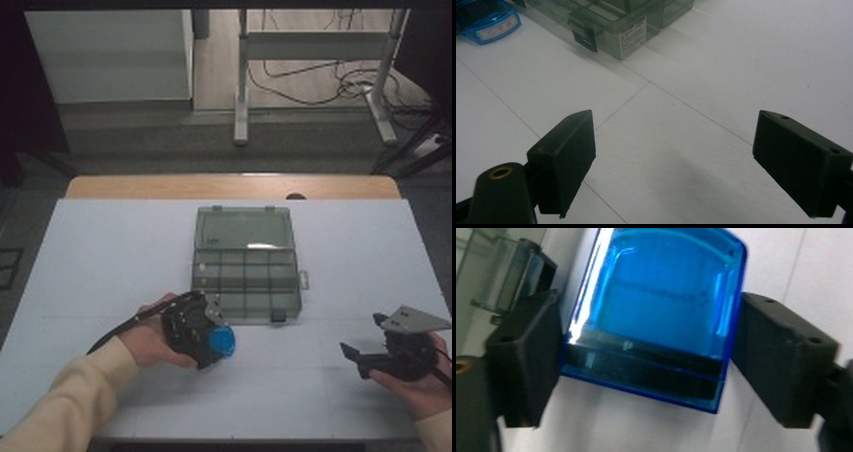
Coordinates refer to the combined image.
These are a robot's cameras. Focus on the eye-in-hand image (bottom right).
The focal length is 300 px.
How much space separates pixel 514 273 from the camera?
8.1 cm

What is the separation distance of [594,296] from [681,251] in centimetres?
3.1

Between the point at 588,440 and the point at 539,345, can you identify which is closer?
the point at 539,345

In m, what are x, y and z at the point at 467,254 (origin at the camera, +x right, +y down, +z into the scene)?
(-0.046, -0.021, 0.068)

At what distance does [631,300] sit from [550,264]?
0.033 meters

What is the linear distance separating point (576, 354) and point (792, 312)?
0.062 metres

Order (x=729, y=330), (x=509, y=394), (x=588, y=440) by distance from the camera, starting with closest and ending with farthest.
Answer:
(x=509, y=394)
(x=729, y=330)
(x=588, y=440)

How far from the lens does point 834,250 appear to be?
115mm

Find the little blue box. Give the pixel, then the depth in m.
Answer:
(656, 306), 0.091 m

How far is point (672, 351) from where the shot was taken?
89mm

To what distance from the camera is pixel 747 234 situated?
0.373ft

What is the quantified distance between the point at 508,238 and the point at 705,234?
2.31 inches

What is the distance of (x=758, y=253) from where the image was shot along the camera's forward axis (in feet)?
0.372

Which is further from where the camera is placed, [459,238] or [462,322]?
[459,238]

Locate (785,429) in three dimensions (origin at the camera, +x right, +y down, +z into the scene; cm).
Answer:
(4.7, 3.2, 11.0)

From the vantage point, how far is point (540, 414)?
0.243ft

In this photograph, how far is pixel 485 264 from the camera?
73 millimetres

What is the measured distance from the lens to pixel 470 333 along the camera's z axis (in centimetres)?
7.7
